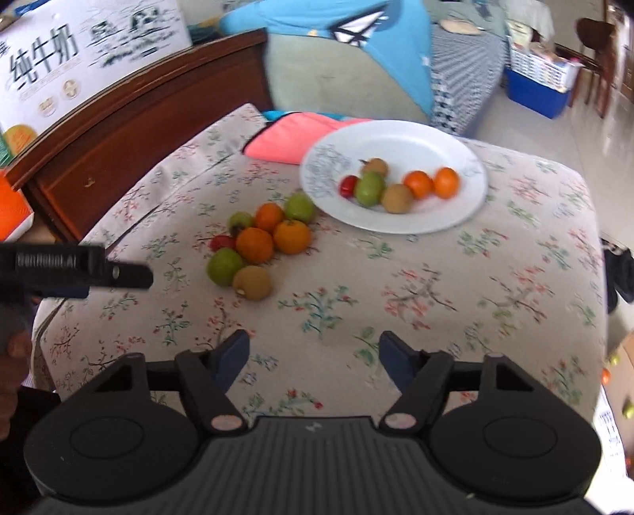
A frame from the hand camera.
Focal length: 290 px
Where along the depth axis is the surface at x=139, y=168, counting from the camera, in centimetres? 36.8 cm
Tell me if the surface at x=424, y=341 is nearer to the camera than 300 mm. yes
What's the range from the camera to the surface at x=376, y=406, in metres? 0.170 m
